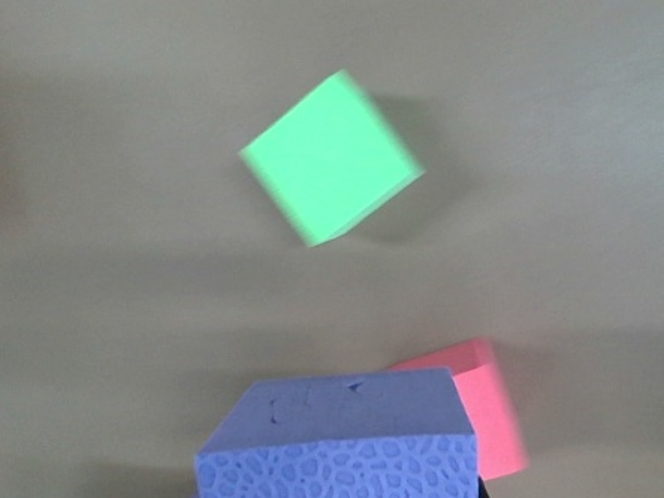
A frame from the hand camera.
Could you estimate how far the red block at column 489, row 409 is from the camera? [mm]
282 millimeters
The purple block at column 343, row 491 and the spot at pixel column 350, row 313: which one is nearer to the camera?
the purple block at column 343, row 491
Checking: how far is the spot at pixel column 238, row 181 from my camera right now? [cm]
36.1 centimeters
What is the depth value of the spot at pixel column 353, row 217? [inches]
11.3 inches
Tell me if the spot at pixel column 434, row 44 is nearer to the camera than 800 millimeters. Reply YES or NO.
YES
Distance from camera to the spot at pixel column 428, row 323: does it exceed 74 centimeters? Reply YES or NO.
NO
